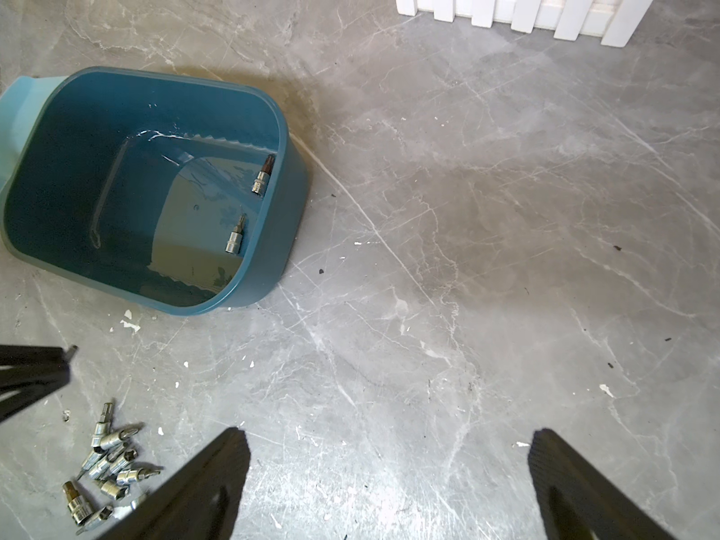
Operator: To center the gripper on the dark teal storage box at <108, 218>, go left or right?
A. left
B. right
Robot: A
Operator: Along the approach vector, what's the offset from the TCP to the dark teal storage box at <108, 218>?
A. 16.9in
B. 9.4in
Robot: B
